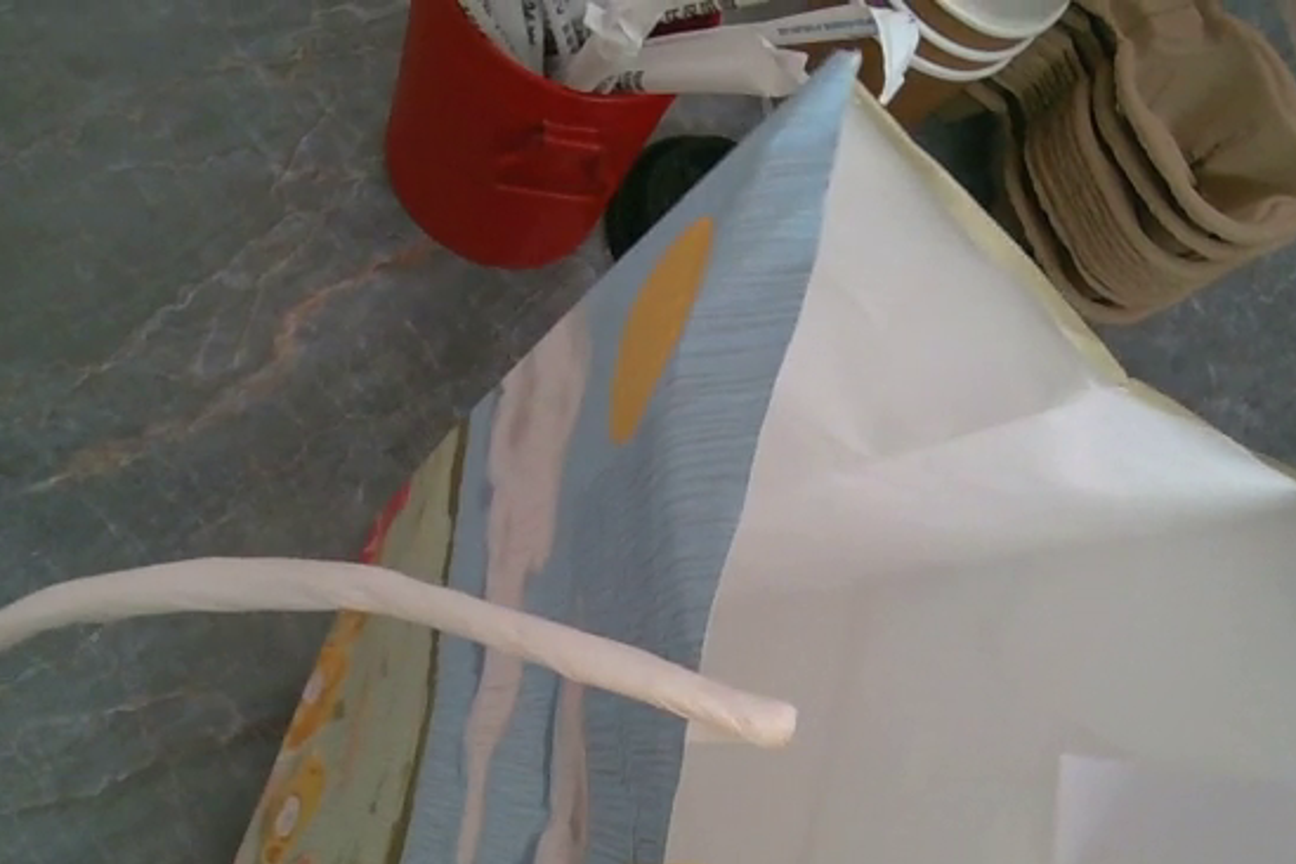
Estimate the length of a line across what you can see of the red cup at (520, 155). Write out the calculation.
Actual size ≈ 8.4 cm
Endpoints: (394, 99), (610, 196)
Size in the image = √((610 - 394)² + (196 - 99)²) = 237 px
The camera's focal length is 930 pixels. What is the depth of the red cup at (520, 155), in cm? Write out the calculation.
Depth = focal length × actual size / size in the image = 930 × 8.4 / 237 = 33.0 cm
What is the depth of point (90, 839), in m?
0.296
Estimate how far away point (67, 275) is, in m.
0.320
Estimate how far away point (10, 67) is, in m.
0.324
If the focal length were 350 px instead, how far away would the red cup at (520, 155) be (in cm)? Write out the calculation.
Depth = focal length × actual size / size in the image = 350 × 8.4 / 237 = 12.4 cm
